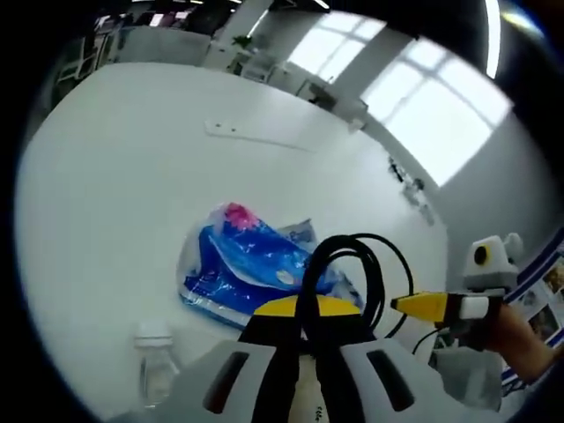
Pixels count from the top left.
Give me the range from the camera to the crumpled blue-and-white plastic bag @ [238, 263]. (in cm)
14.7 centimetres
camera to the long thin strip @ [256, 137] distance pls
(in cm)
35.5 centimetres
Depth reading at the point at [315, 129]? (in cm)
64.1 centimetres
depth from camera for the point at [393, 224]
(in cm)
49.0 centimetres
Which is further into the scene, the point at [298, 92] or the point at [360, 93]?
The point at [298, 92]
